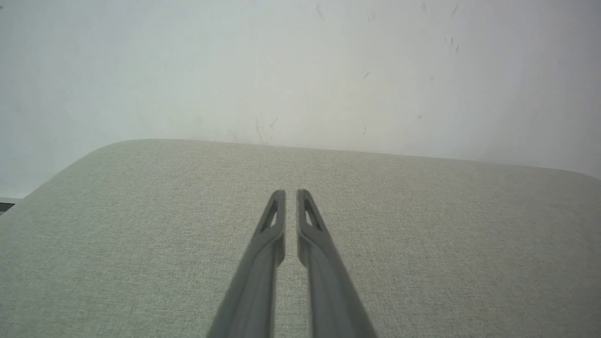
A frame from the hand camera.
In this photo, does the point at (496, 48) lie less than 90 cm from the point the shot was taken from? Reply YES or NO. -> YES
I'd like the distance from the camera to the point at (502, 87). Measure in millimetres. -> That's 527 mm.
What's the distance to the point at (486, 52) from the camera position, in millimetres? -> That's 487 mm.
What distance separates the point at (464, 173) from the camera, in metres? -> 0.380 m, roughly.
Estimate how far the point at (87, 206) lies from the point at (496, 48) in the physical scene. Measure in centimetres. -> Around 77.5 cm, point to point.
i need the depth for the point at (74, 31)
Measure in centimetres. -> I'd say 46.3 cm.
